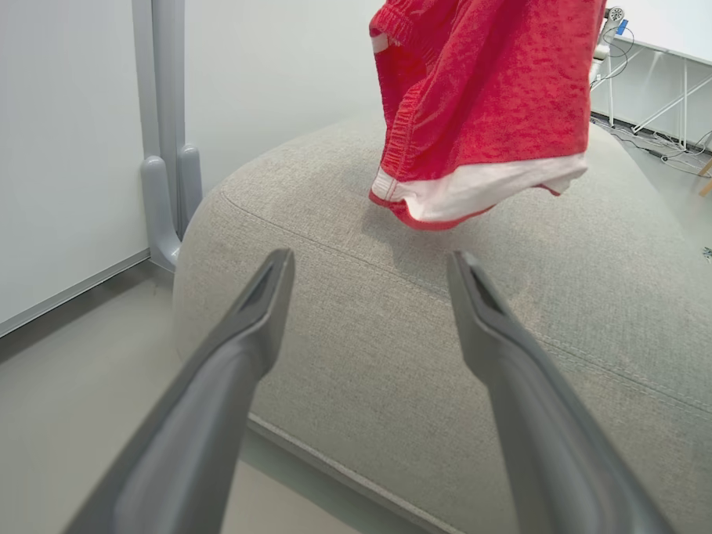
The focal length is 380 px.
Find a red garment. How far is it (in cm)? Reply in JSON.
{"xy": [486, 35], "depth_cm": 22.1}
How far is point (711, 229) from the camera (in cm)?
162.2
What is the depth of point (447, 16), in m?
0.255
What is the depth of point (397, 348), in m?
0.289
